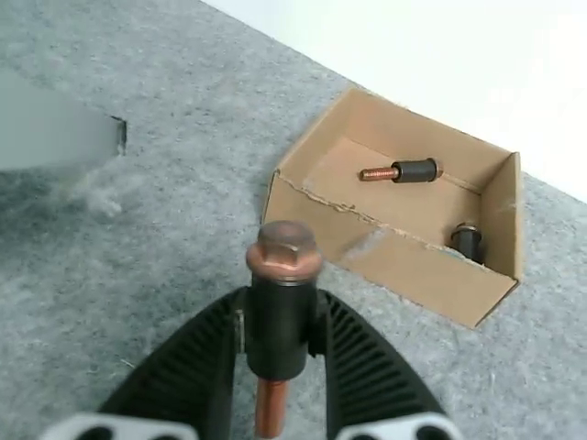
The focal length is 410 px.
Q: Need depth of the surface at column 105, row 49 from the camera. A rough figure will do.
A: Approximately 40 centimeters.
Q: Which of the two, the surface at column 537, row 295 or the surface at column 89, row 304, is further from the camera?
A: The surface at column 537, row 295, by depth.
Q: From the camera's point of view, is the surface at column 160, row 399 or the surface at column 104, row 366 farther away?
A: The surface at column 104, row 366, it's more distant.
Q: Going by depth from the camera, is the surface at column 458, row 148 the nearer one relative to the surface at column 366, row 275? Write 1 for yes and 0 for no.
A: 0
Q: Distance of the surface at column 160, row 399 relative to the surface at column 537, row 295? A rough figure will do.
A: Roughly 28 centimeters in a straight line.
Q: Find the distance between the surface at column 105, row 49 and the surface at column 366, row 275. A rough figure will do.
A: Straight line: 33 centimeters.
Q: Checking: how far is the surface at column 104, row 366 from the surface at column 458, row 148? A rough figure will do.
A: approx 30 centimeters
